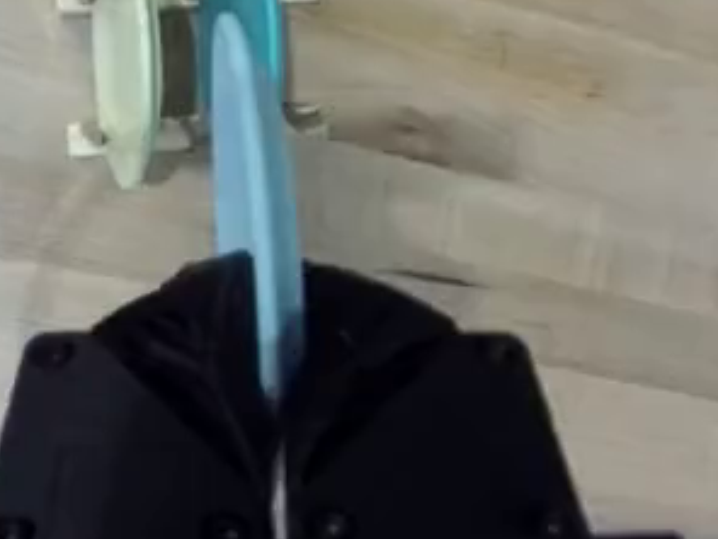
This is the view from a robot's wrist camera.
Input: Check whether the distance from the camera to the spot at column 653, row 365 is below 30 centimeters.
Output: No.
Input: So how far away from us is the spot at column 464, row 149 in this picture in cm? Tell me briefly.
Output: The camera is 47.2 centimeters from the spot at column 464, row 149.
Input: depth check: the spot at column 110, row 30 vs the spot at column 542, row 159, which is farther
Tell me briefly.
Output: My answer is the spot at column 542, row 159.
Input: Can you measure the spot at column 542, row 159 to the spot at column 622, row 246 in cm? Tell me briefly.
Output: The distance is about 6.7 centimeters.
